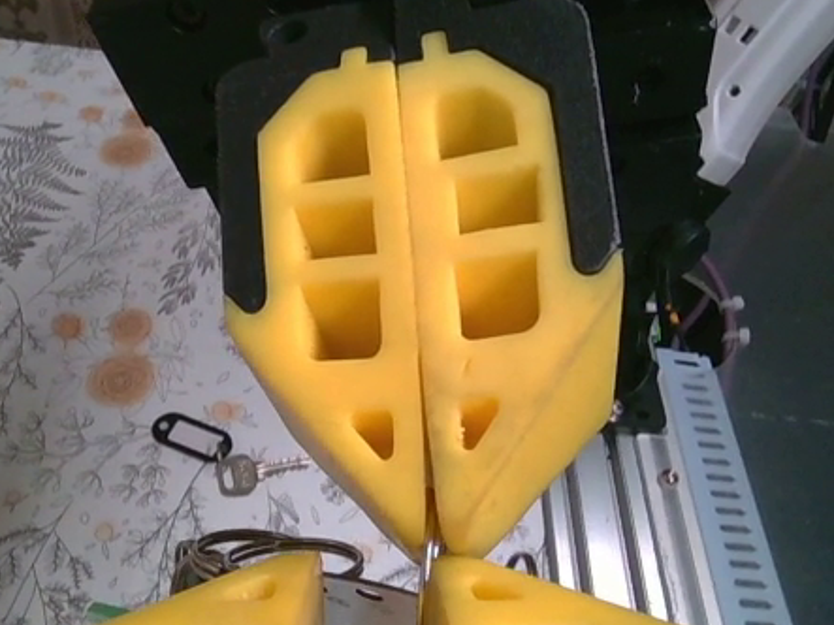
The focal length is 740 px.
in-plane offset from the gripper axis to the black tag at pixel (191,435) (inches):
4.0 left, 7.0 down
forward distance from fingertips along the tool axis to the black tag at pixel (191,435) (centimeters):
28.3
